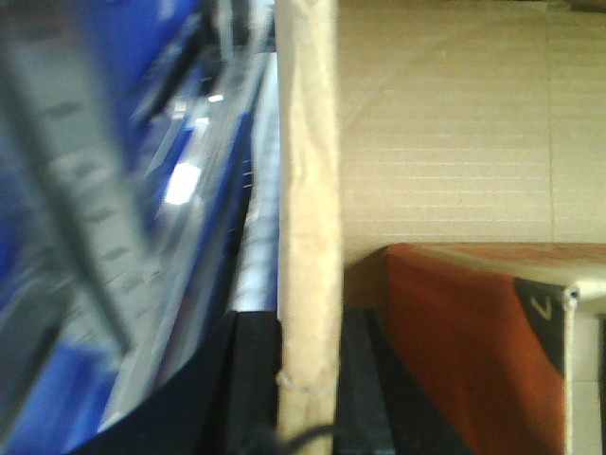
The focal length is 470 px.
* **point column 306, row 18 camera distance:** 3 inches
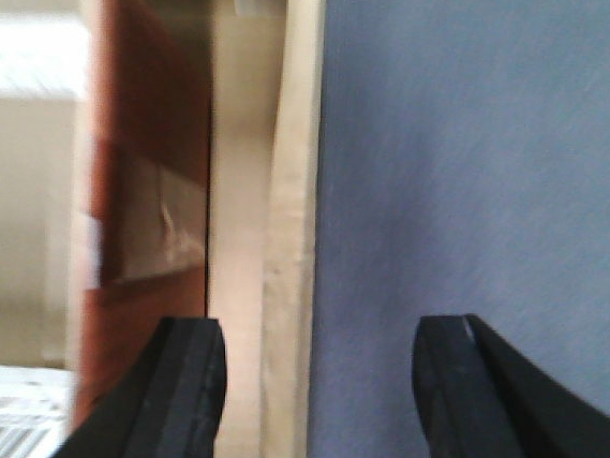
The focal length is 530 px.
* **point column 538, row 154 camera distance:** 12 inches
